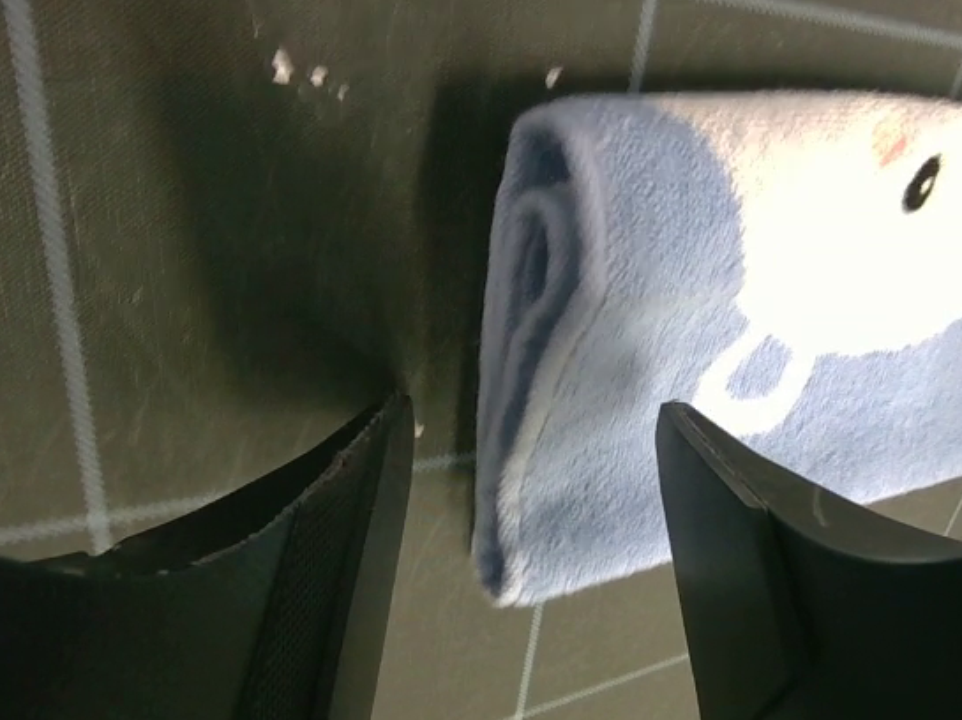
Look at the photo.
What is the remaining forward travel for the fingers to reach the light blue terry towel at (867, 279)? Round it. I'd say 0.04 meters.
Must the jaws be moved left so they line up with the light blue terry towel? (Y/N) N.
